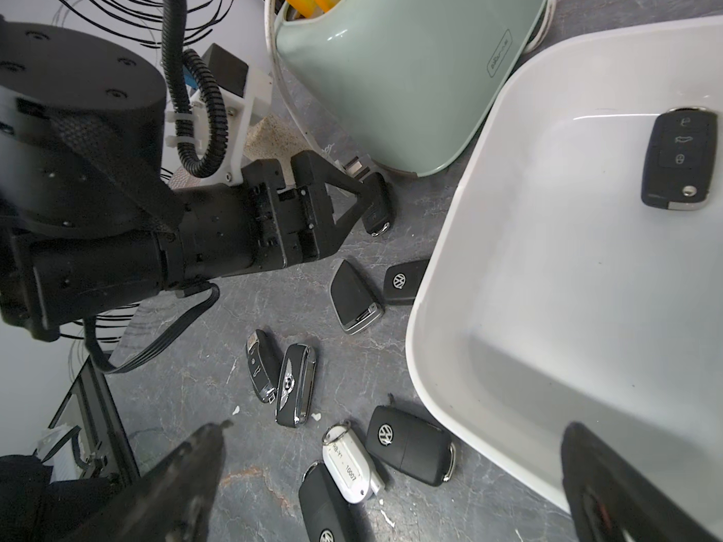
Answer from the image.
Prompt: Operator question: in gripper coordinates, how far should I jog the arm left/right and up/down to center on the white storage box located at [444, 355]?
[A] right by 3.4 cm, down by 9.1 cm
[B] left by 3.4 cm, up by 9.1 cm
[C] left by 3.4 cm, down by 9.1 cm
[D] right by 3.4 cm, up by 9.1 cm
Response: A

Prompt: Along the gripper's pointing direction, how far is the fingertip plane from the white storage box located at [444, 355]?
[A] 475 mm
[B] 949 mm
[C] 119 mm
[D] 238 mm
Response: C

